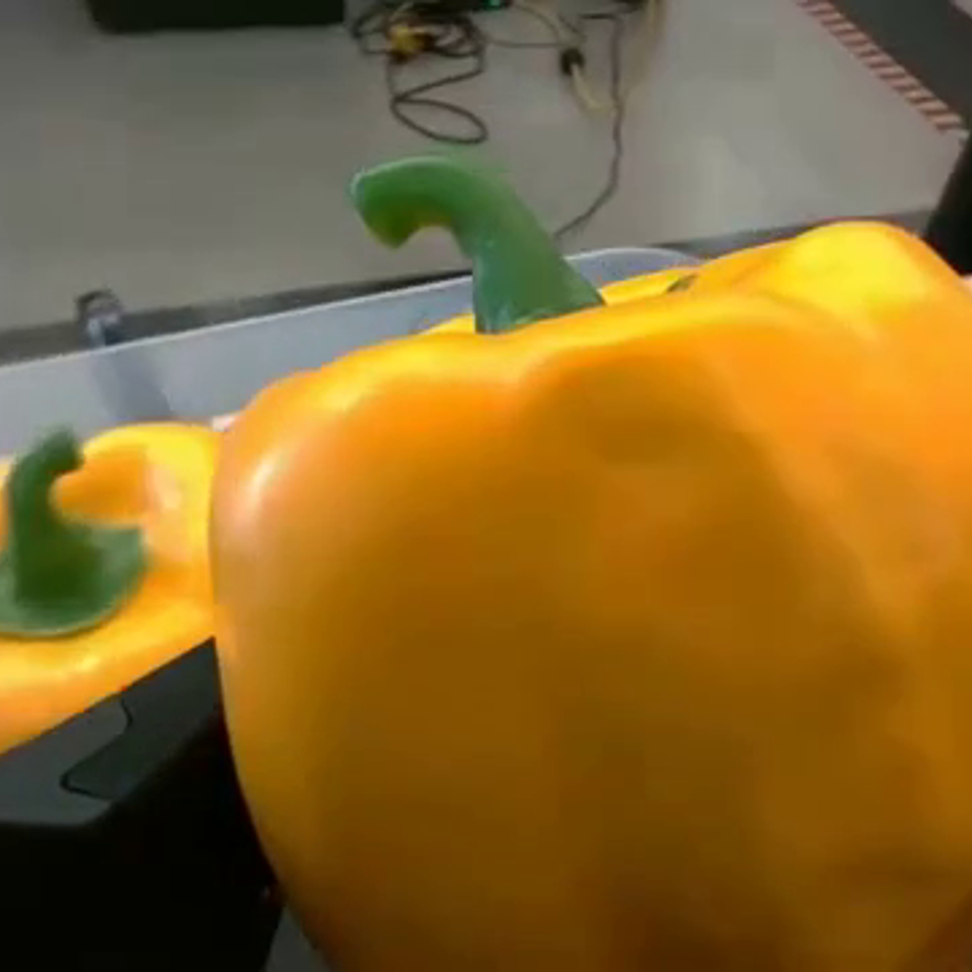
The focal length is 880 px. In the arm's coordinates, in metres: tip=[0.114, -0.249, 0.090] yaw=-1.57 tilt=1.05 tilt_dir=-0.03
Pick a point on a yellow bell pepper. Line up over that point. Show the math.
Yellow bell pepper: pixel (638, 622)
Where the gripper would land: (644, 635)
Error right in the image ≈ -0.007 m
Error up in the image ≈ -0.024 m
Image right, in the arm's axes = (cos(yaw), sin(yaw)) = (cos(-1.57), sin(-1.57)) = (0.001, -1.000)
Image up, in the arm's axes = (-sin(yaw), cos(yaw)) = (1.000, 0.001)
Move = error right × image right + error up × image up = -0.007 × (0.001, -1.000) + (-0.024) × (1.000, 0.001) = (-0.024, 0.007) m
Goal = tip + move = (0.114, -0.249) + (-0.024, 0.007) = (0.090, -0.242) m
Length of the move = √((-0.024)² + 0.007²) = 0.025 m
Lined up already (within 0.02 m)? 0.025 ≥ 0.02, so no
